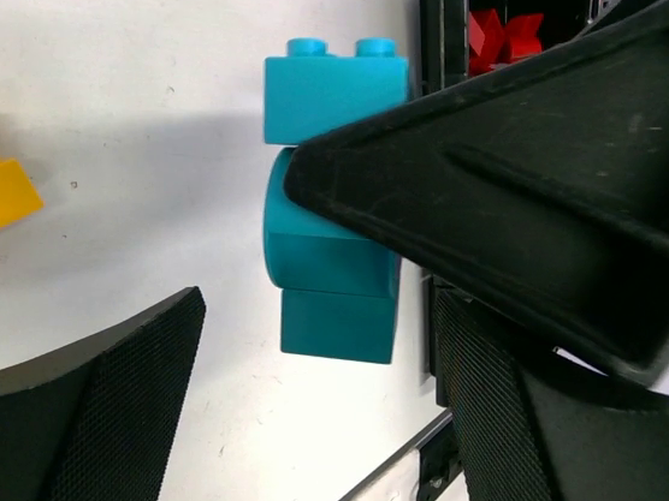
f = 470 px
Tell me which of point (141, 255) and point (333, 89) sits nearer to the lens. Reply in plain English. Point (333, 89) is nearer.
Depth to point (645, 309), please. Roughly is fine. Reply in plain English. Maybe 8 centimetres.
How far is it from point (333, 89) over to point (235, 87)? Roughly is fine. Reply in plain English. 17 centimetres
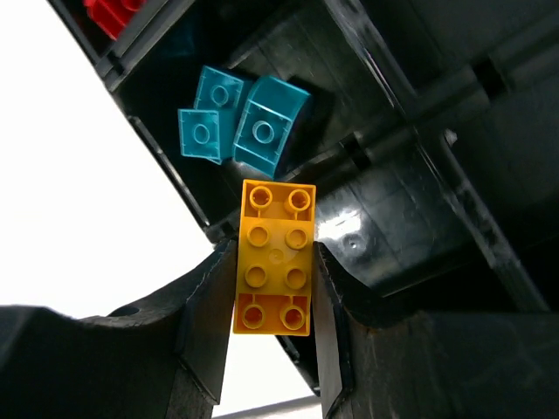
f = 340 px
Tell me which of point (301, 311) and point (37, 114) sits nearer to the lens. Reply in plain English. Point (301, 311) is nearer.
Depth to point (449, 220), please. Roughly is fine. Reply in plain English. Maybe 23 centimetres.
How far is it from point (129, 187) over to point (449, 220)? Roughly is fine. Reply in plain English. 28 centimetres
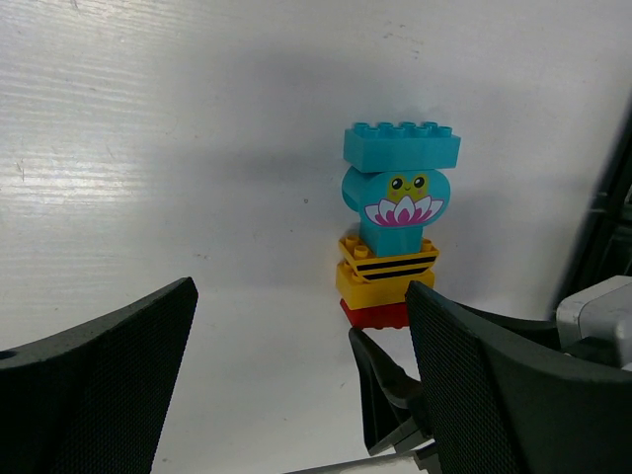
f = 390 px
Tell me which of point (104, 137) and point (616, 200) sits nearer to the lens. Reply in plain English. Point (104, 137) is nearer.
Depth to point (569, 89), please. Roughly is fine. Reply in plain English. Maybe 27 centimetres.
How far is it from point (526, 51) over to point (569, 89)? Roughly is fine. Reply in plain English. 5 centimetres
